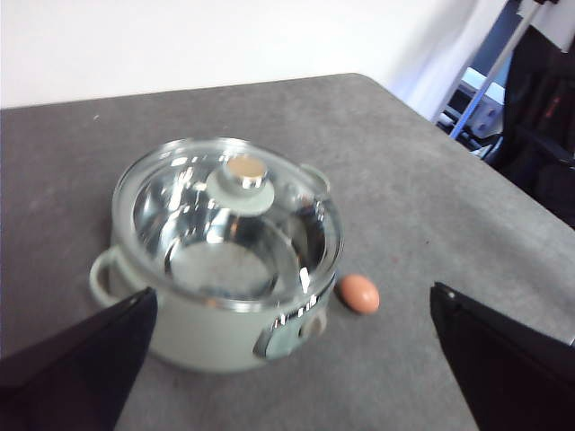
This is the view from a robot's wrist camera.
How wide is the brown egg, so I know how far to open the claw?
[a] 13 millimeters
[b] 60 millimeters
[c] 6 millimeters
[d] 28 millimeters
b
Where along the depth axis is the lid, counting from the camera?
[a] 532 millimeters
[b] 380 millimeters
[c] 271 millimeters
[d] 746 millimeters
a
How far away from the viewer does the brown egg sit?
[a] 535 millimeters
[b] 968 millimeters
a
